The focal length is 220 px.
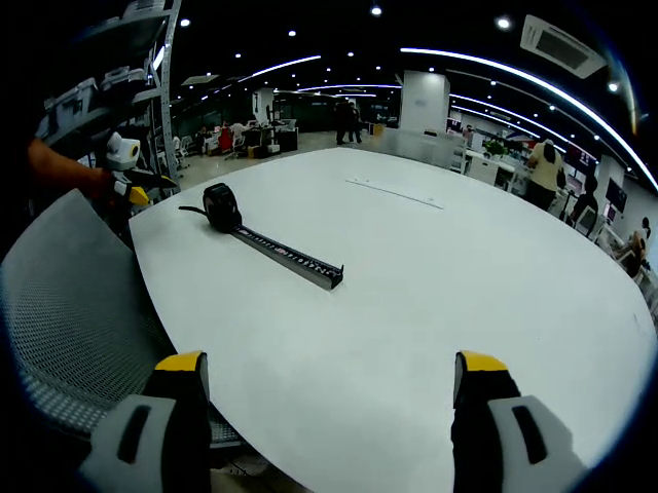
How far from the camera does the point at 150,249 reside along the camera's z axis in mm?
335

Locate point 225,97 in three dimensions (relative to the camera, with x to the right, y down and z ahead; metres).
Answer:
(-3.234, -4.760, 4.678)

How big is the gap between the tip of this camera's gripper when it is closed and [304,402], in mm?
80

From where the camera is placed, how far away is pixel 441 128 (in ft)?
14.90

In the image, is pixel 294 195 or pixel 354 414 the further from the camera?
pixel 294 195

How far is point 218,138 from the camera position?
4412 millimetres

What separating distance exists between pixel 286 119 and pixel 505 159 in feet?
16.50

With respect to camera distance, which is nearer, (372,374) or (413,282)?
(372,374)

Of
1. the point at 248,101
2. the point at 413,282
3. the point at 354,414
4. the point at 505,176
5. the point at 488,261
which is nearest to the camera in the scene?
the point at 354,414

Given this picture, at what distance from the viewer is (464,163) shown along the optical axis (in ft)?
7.49

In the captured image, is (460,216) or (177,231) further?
(460,216)

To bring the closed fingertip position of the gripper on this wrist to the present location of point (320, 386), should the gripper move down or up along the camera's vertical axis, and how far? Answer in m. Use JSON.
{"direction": "down", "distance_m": 0.058}

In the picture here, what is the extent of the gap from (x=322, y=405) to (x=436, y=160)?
3.960ft

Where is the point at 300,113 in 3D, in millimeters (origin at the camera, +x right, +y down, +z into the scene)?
(-957, -4198, 5434)

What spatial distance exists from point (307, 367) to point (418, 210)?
435 millimetres

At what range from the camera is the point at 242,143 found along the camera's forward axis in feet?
14.40

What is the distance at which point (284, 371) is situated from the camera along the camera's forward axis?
0.595 ft

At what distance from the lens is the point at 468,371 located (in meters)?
0.07

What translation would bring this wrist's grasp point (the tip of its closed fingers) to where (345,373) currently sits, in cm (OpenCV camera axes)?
(0.8, 5.0, 5.7)

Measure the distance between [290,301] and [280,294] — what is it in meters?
0.02

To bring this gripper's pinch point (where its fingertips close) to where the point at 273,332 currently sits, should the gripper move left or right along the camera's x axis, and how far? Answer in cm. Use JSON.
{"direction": "left", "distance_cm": 6.7}

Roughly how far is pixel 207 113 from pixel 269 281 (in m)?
7.15

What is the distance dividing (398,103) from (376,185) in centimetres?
626.0

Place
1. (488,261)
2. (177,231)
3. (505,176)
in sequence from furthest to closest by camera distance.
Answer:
(505,176) → (177,231) → (488,261)

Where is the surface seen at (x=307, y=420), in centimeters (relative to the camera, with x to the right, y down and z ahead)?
(-2.1, 14.0, 14.3)

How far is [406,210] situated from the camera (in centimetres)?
48.1

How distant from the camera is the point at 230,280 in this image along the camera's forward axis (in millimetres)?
278
